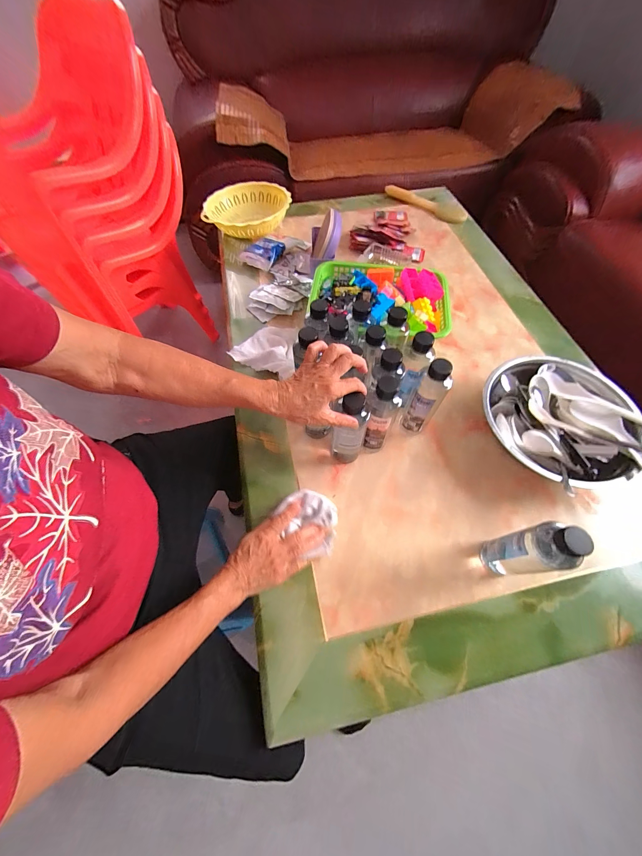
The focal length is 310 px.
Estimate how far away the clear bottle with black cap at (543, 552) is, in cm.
40.3
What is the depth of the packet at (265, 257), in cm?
83.3
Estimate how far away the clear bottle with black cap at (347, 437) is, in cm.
49.6
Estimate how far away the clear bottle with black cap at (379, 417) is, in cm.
50.6
